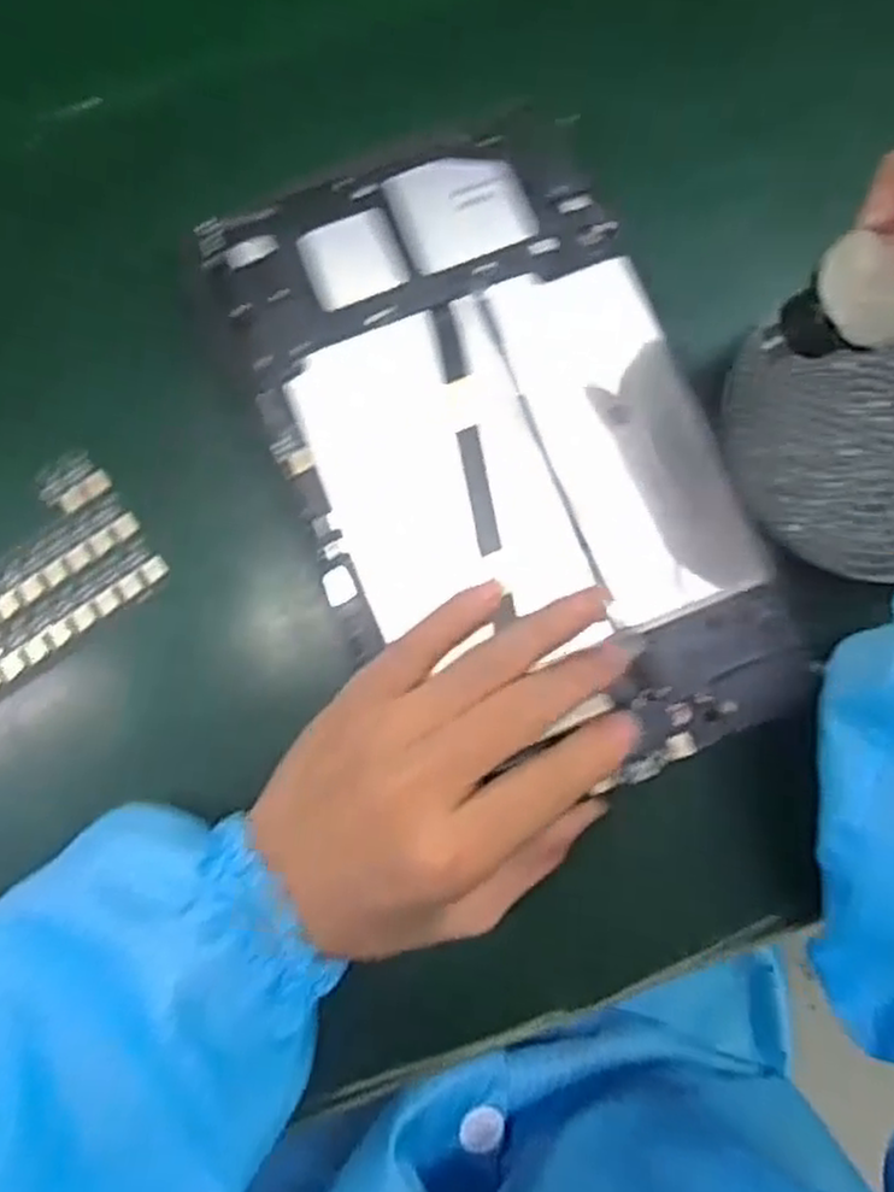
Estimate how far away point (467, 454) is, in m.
0.306
